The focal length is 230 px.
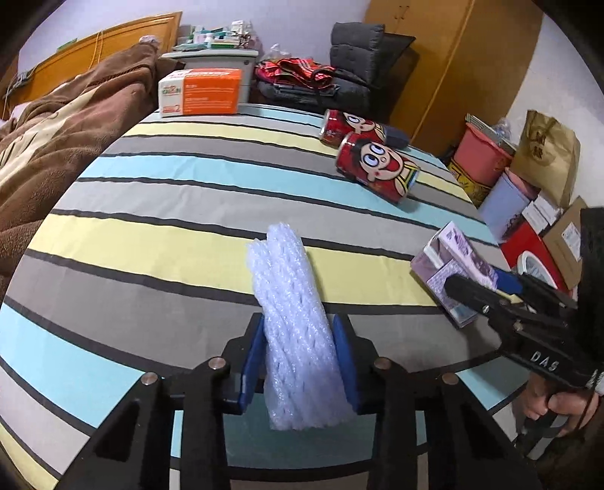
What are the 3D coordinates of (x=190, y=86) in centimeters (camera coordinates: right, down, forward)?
(-15.5, -24.9, 23.6)

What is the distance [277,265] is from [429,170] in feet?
1.213

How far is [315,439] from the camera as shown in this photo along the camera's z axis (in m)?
0.093

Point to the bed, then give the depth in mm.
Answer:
[170,211], 159 mm

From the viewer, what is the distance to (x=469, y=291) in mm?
123

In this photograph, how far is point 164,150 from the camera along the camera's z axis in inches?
8.19

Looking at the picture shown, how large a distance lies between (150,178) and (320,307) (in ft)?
0.623

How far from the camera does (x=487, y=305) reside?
10.8 centimetres

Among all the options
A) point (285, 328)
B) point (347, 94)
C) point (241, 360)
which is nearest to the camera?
point (241, 360)

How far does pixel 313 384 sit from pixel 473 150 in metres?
1.063

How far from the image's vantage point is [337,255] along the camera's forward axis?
170 millimetres

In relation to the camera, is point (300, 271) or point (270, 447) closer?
point (270, 447)

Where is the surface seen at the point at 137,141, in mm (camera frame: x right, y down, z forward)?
(-203, -150, 212)

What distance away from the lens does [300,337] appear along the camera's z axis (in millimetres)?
105

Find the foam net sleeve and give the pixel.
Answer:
(295, 320)

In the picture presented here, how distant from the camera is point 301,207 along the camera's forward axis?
194 millimetres

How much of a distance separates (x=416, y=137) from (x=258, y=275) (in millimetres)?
942

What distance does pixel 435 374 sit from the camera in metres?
0.127

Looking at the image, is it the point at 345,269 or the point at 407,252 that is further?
the point at 407,252
